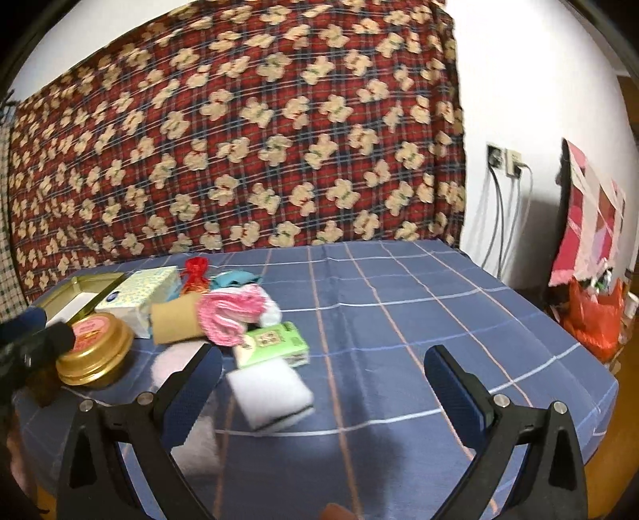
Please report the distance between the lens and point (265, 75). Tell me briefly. Roughly 39.6 centimeters from the viewpoint.
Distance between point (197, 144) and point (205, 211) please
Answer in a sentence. That's roughly 16.1 centimeters.
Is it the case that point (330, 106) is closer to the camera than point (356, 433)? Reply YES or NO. NO
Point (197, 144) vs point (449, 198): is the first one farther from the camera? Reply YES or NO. NO
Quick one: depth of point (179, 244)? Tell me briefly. About 54.3 centimeters from the camera.
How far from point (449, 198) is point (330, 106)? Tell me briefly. 37.0 centimeters or so.
